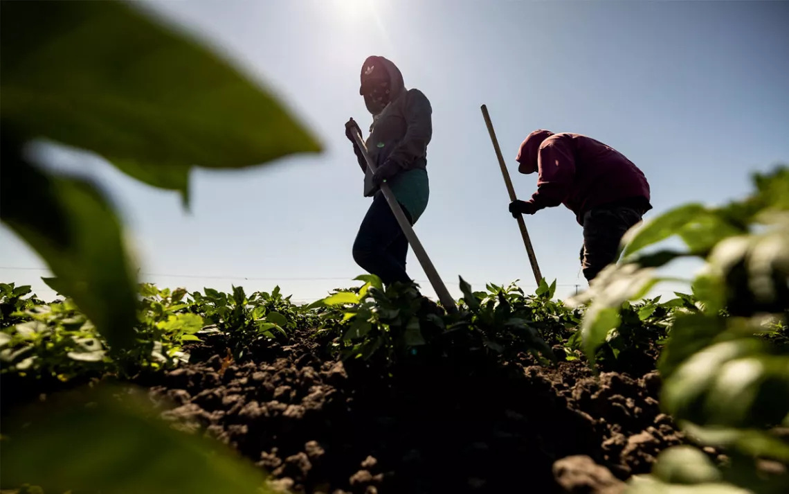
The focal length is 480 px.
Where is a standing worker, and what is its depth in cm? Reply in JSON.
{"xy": [392, 167], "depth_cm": 301.1}
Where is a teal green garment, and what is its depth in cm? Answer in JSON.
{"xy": [412, 190], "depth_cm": 308.7}
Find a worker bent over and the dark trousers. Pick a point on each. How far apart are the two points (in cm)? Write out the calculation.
Worker bent over: pixel (585, 190), depth ≈ 349.2 cm
Dark trousers: pixel (382, 242), depth ≈ 294.3 cm
Difference across the image ≈ 151.6 cm
Depth difference = 349.2 - 294.3 = 54.9 cm
Straight-line distance = √(difference across the image² + depth difference²) = √(151.6² + 54.9²) = 161.2 cm
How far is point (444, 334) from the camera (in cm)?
181.8
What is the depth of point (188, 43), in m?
0.728
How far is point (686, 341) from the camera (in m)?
1.054
